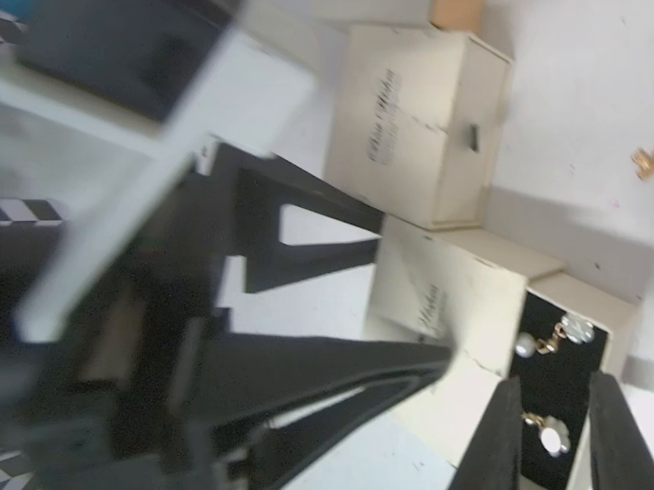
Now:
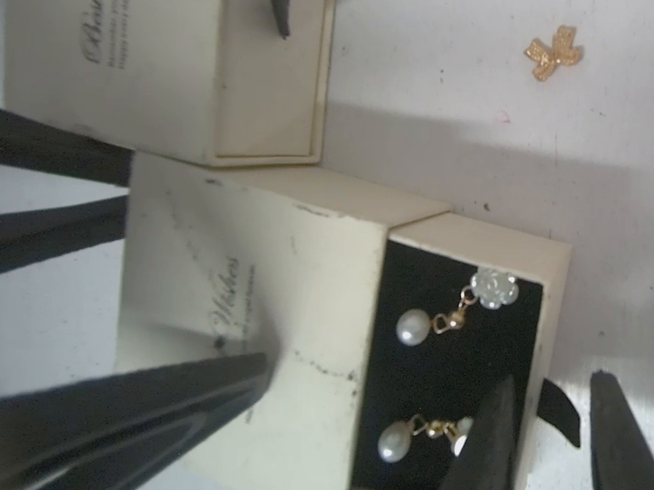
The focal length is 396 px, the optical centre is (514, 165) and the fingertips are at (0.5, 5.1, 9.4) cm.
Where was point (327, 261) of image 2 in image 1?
[490, 296]
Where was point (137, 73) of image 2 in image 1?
[396, 170]
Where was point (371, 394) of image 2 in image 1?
[505, 387]
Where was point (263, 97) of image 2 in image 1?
[456, 184]
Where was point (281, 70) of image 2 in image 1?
[468, 169]
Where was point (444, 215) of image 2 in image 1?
[559, 274]
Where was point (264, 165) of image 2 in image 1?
[454, 228]
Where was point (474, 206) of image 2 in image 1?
[587, 264]
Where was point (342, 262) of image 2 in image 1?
[499, 298]
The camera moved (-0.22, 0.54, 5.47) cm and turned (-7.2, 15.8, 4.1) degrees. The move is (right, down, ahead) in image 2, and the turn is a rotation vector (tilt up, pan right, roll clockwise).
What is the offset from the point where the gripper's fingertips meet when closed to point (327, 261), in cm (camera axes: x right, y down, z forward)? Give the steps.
Same point in image 1: (490, 296)
Lens distortion: small
Corrected for the turn = (490, 296) rotated by (7.2, -15.8, -4.1) degrees = (386, 253)
Shift in x = 386 − 327 = 59 px
Pixels from centre = 386 − 514 = -128 px
Depth = (focal length × move right − pixels from centre × move ahead) / shift = (396 × (-0.22) − (-128) × 5.47) / 59 = (-87.12 − (-700.16)) / 59 = 613.04 / 59 = 10.4 cm
Right of the camera = (x − centre x) × depth / focal length = (327 − 514) × 10.4 / 396 = -4.9 cm
Down from the camera = (y − centre y) × depth / focal length = (261 − 165) × 10.4 / 396 = 2.5 cm
Offset = (right, down, depth) − fingertips = (-4.9, 2.5, 10.4) − (0.5, 5.1, 9.4) = (-5.4, -2.6, 1.0) cm
Would closing now pinch that exact spot? no
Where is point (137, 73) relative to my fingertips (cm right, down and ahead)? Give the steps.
Same point in image 1: (396, 170)
Lens distortion: small
Corrected for the turn = (396, 170) rotated by (7.2, -15.8, -4.1) degrees = (261, 131)
Shift in x = 261 − 137 = 124 px
Pixels from centre = 261 − 514 = -253 px
Depth = (focal length × move right − pixels from centre × move ahead) / shift = (396 × (-0.22) − (-253) × 5.47) / 124 = (-87.12 − (-1383.91)) / 124 = 1296.79 / 124 = 10.5 cm
Right of the camera ≈ -10.1 cm
Down from the camera ≈ -2.3 cm
Offset = (right, down, depth) − fingertips = (-10.1, -2.3, 10.5) − (0.5, 5.1, 9.4) = (-10.6, -7.4, 1.1) cm
Would closing now pinch that exact spot? no
